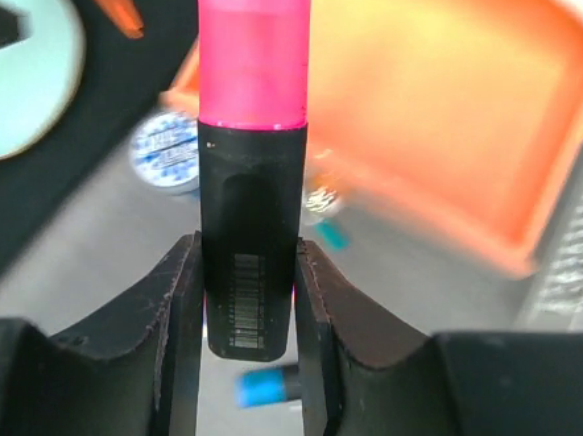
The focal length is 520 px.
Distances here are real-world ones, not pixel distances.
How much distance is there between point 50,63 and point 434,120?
366mm

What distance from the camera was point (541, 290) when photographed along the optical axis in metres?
0.42

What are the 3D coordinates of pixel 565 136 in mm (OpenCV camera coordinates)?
(130, -39, 250)

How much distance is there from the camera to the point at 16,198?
45.8 cm

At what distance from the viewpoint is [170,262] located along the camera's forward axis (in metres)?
0.12

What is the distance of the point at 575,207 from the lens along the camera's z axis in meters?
0.43

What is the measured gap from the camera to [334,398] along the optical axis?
3.11 inches

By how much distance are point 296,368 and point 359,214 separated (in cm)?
13.9

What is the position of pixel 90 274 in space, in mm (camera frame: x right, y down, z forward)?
(-181, 51, 459)

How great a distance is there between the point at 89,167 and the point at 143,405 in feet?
1.42

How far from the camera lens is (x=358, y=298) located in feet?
0.32

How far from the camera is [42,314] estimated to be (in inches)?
17.99

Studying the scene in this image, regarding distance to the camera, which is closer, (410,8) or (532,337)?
(532,337)

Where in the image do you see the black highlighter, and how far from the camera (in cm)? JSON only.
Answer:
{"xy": [253, 199], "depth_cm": 12.5}

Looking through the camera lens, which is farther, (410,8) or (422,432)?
(410,8)

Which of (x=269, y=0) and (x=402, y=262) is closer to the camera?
(x=269, y=0)

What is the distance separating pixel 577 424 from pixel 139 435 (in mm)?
53

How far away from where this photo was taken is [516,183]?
0.27m

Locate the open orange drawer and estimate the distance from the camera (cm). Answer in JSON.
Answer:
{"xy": [458, 94], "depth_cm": 27.7}
